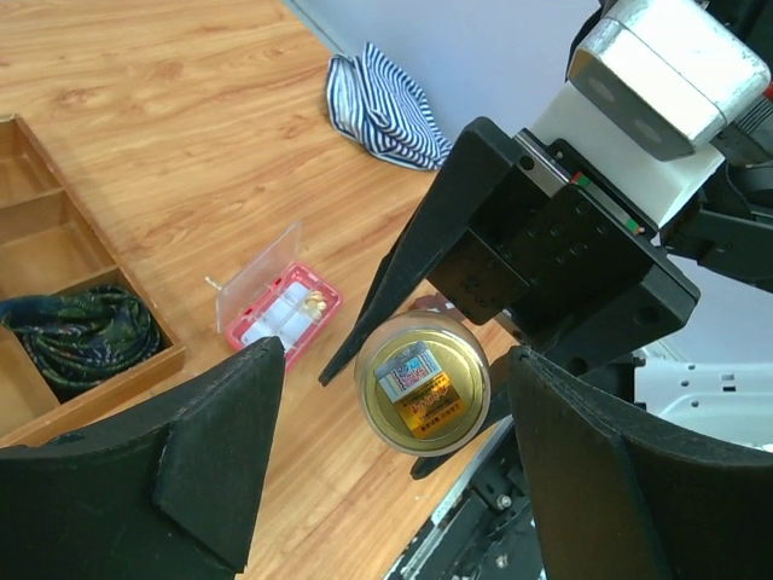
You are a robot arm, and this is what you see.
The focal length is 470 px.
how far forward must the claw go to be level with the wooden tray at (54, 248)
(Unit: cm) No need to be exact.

20 centimeters

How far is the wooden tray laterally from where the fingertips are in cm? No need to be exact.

left: 30 centimeters

